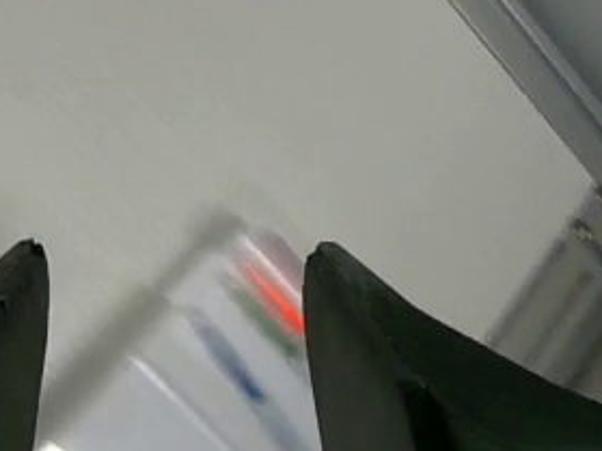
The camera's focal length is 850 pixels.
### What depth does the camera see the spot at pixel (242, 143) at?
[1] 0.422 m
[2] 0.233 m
1

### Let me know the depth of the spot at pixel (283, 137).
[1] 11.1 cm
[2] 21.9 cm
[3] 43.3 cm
3

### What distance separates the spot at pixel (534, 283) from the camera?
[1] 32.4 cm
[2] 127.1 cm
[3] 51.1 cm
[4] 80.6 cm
3

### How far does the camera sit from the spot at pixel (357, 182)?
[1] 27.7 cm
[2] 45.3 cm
2

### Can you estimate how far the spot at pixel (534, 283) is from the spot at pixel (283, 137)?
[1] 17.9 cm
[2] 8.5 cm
1

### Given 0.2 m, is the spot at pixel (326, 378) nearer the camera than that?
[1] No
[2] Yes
2

